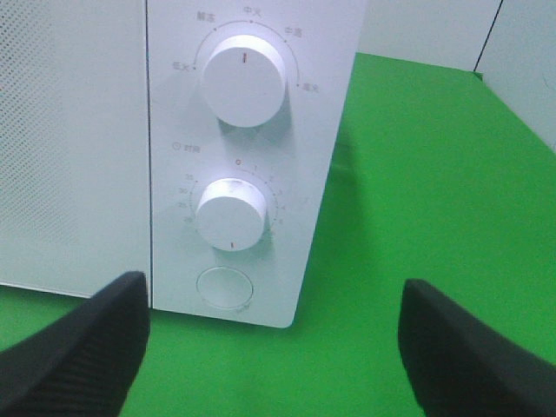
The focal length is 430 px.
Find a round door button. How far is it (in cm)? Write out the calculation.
Pixel: (225, 287)
Edge pixels: (196, 288), (253, 288)
Apparent span = 253 − 196 = 57 px
Real span ≈ 3.4 cm
Depth = focal length × real span ÷ apparent span = 430 × 3.4 ÷ 57 = 25.6 cm
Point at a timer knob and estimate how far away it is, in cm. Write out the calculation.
Pixel: (231, 215)
Edge pixels: (227, 250), (235, 178)
Apparent span = √((235 − 227)² + (250 − 178)²) = 72 px
Real span ≈ 3.9 cm
Depth = focal length × real span ÷ apparent span = 430 × 3.9 ÷ 72 = 23.3 cm
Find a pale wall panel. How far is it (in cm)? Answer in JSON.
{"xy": [521, 52], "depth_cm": 76.0}
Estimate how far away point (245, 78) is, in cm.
18.4
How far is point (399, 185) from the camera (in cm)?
49.9
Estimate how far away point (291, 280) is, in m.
0.260
